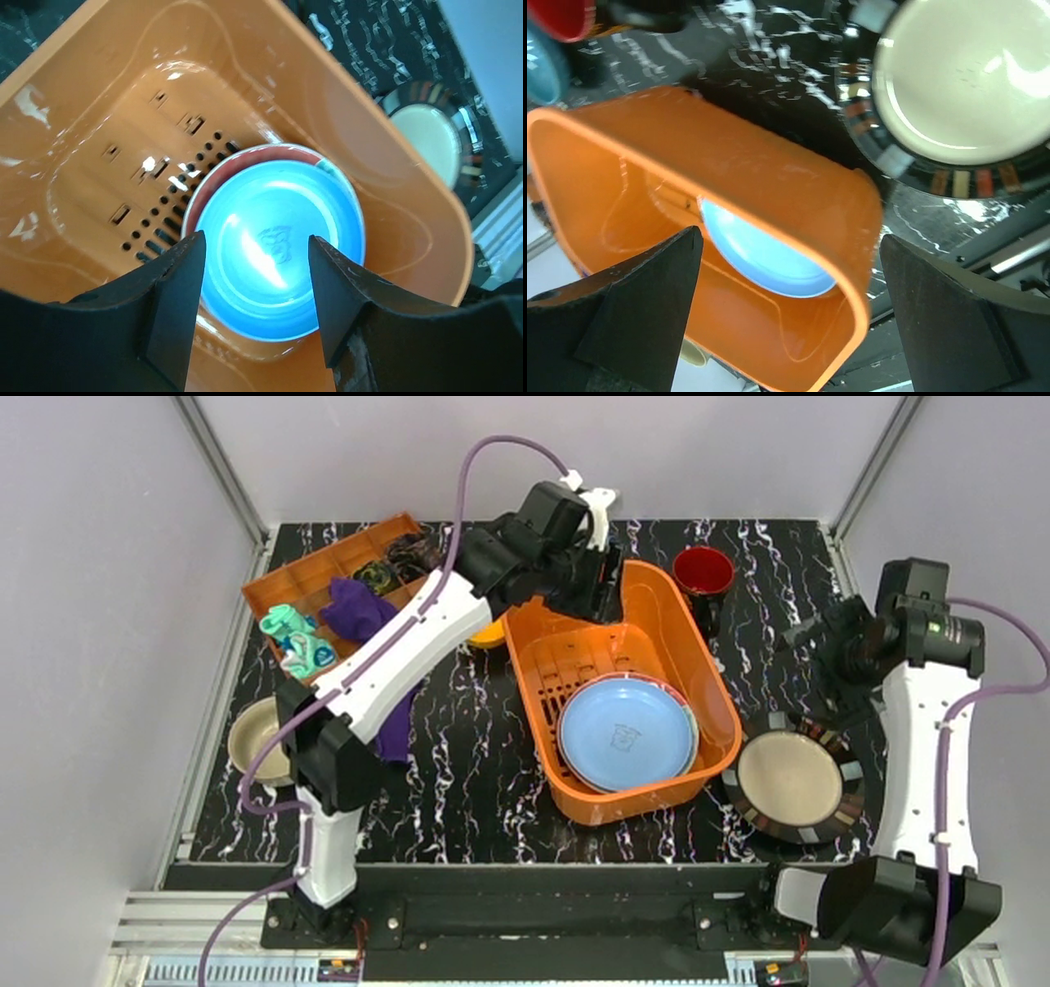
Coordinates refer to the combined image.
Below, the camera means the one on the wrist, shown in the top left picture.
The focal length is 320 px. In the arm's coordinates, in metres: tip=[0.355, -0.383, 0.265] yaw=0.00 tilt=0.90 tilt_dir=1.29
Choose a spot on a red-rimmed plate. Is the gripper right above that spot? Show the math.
Red-rimmed plate: at (237, 161)
Going straight down, the gripper lands at: (198, 215)
Error right in the image: about 0.041 m
Error up in the image: about 0.058 m
Image right, in the arm's axes = (cos(yaw), sin(yaw)) = (cos(0.00), sin(0.00)) = (1.000, 0.000)
Image up, in the arm's axes = (-sin(yaw), cos(yaw)) = (0.000, 1.000)
Move = error right * image right + error up * image up = 0.041 * (1.000, 0.000) + 0.058 * (0.000, 1.000) = (0.041, 0.058) m
Target = tip + move = (0.355, -0.383) + (0.041, 0.058) = (0.396, -0.325) m
Length of the move = sqrt(0.041^2 + 0.058^2) = 0.071 m
Lined up (within 0.02 m)? 0.071 >= 0.02, so no
